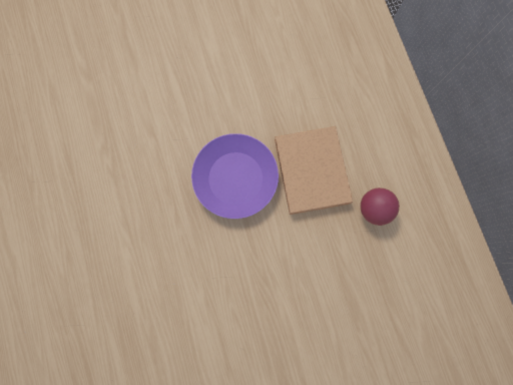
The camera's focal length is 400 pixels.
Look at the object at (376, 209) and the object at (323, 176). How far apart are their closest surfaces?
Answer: Approx. 0.8 cm.
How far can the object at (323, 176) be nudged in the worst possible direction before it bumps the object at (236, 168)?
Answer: Approx. 0.6 cm.
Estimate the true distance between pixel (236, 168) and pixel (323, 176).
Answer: Approx. 10.3 cm.
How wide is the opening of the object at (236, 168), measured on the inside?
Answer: Approx. 9.8 cm.
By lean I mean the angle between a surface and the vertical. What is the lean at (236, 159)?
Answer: Approx. 90°.
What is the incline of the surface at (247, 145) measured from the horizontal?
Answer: Approx. 45°.
